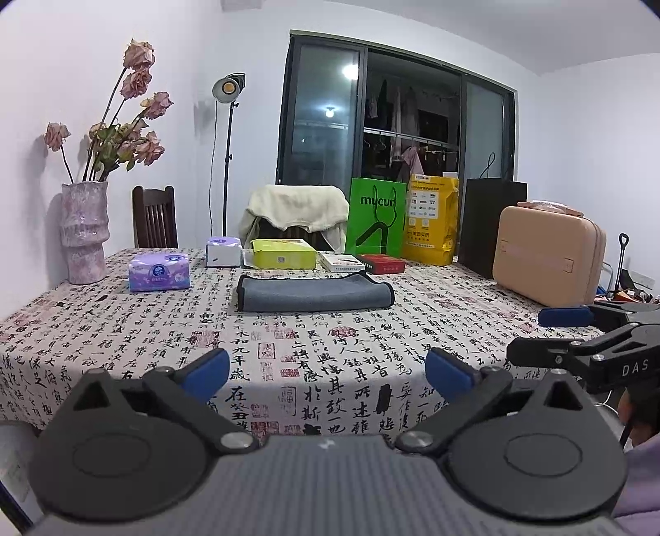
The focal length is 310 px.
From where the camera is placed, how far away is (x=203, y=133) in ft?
6.157

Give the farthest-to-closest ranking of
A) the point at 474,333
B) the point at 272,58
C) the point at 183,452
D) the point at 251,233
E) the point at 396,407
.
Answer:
the point at 272,58
the point at 251,233
the point at 474,333
the point at 396,407
the point at 183,452

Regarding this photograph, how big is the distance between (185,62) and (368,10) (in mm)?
1792

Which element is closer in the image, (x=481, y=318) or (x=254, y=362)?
(x=254, y=362)

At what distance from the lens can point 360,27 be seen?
2.034m

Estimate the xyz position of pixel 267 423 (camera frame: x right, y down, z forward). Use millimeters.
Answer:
(-74, 182, 343)

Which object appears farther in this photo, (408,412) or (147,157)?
(147,157)

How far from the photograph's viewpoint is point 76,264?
0.551 meters

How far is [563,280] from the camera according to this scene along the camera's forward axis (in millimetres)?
568

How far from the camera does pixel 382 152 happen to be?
11.180 ft

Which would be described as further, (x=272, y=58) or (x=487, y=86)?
(x=487, y=86)

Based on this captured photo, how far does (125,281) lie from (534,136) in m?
3.743

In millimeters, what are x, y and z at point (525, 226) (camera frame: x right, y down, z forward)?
(518, -127, 683)

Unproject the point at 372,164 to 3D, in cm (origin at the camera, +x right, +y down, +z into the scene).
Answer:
(51.6, -128.6, 340.6)

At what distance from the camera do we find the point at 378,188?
0.969 meters

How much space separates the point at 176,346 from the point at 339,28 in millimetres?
2753

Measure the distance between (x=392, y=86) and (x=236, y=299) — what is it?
135.33 inches

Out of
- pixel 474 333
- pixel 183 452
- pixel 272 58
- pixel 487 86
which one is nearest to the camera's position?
pixel 183 452

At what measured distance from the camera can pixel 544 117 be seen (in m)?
2.549

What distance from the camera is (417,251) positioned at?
3.463 feet

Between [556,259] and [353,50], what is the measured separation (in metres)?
2.508

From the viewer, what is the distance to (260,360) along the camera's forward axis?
1.248 ft

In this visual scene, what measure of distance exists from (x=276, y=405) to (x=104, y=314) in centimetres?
36.4
